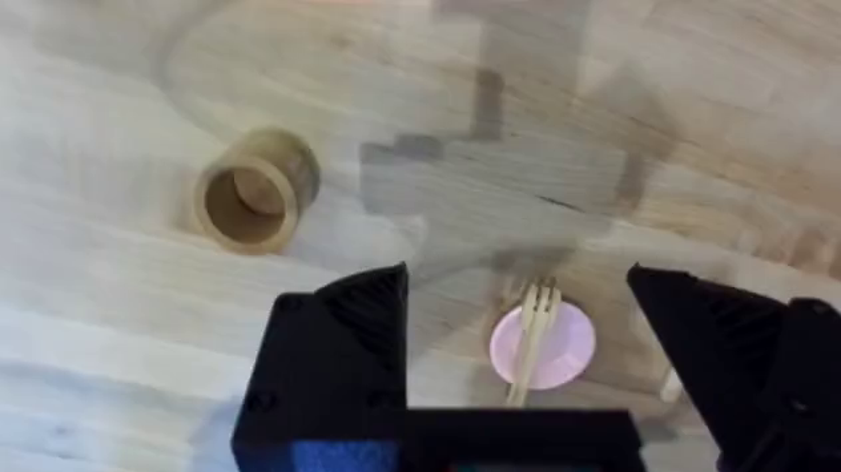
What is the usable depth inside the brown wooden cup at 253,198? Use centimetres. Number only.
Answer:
4.9
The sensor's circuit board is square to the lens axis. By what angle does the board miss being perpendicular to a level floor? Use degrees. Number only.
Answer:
68
